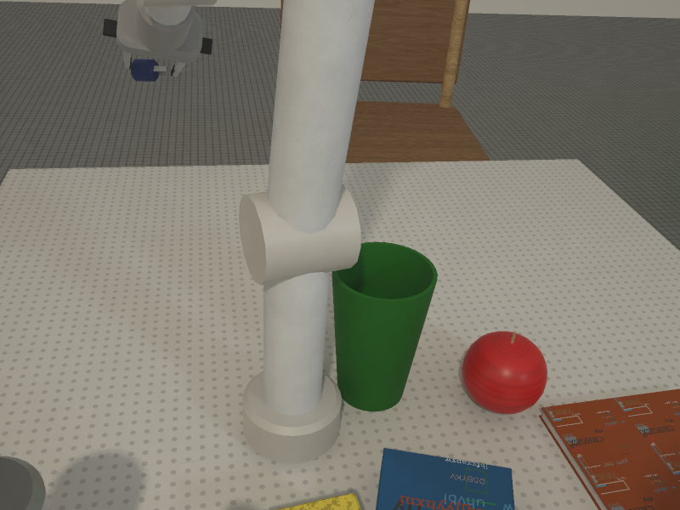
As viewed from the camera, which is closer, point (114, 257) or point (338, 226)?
point (338, 226)

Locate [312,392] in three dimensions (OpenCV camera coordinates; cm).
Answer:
(-1.9, 9.2, 45.0)

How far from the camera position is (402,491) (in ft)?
1.36

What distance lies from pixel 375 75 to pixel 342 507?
4.285 feet

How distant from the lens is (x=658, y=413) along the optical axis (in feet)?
1.69

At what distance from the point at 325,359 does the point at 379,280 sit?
0.09m

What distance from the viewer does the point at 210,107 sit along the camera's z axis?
108.89 inches

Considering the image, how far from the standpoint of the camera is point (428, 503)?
409mm

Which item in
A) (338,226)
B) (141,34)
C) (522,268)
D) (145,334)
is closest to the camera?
(338,226)

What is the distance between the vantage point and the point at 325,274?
0.40 m

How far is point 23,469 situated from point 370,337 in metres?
0.24

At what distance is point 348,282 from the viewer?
50.1cm

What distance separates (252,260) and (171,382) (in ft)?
0.58

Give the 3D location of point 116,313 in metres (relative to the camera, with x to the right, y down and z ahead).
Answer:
(-0.197, 0.051, 0.588)

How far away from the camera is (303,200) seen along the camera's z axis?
35.7cm

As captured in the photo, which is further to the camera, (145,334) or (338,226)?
(145,334)

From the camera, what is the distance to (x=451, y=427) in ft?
1.64
